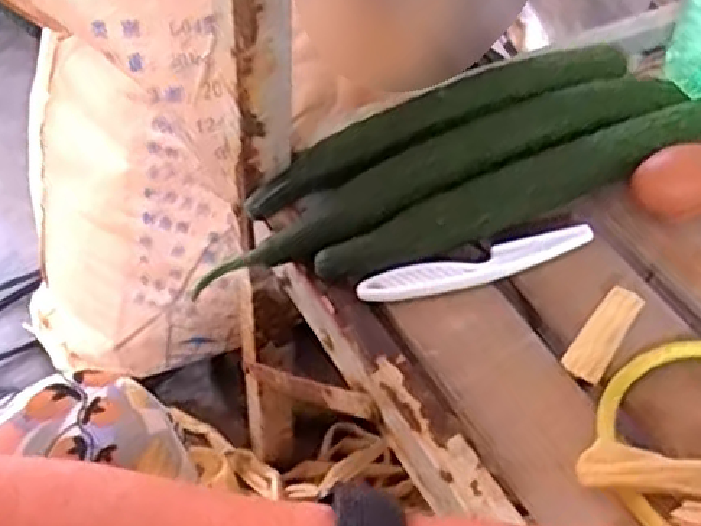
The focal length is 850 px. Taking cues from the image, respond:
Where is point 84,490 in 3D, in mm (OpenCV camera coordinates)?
(-75, 64, 241)

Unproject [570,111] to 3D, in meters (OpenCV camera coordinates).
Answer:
(0.130, -0.090, 0.507)

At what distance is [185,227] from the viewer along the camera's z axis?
0.679 m

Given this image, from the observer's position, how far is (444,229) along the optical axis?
0.454 m

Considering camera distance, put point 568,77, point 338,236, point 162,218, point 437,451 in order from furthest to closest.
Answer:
point 162,218
point 568,77
point 338,236
point 437,451

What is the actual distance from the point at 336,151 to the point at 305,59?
5.10 inches

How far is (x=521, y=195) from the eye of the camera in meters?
0.465

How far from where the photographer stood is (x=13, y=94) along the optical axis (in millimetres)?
1049

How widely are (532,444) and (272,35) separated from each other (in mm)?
233

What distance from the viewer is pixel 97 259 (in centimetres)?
72.3

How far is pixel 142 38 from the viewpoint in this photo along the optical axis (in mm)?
545

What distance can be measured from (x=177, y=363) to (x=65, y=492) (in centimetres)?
56.7

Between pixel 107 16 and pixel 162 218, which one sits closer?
pixel 107 16

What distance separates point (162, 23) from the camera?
0.543 metres

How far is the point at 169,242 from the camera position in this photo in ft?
2.248

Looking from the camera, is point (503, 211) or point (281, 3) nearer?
point (281, 3)

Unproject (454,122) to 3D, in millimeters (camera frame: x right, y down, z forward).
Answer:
(61, -82, 498)

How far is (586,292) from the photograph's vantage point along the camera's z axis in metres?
0.456

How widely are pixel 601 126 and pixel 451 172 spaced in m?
0.105

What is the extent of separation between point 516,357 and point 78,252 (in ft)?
1.466

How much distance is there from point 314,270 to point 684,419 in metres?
0.198

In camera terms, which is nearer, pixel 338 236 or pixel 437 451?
pixel 437 451

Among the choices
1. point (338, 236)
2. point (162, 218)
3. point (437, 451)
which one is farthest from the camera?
point (162, 218)
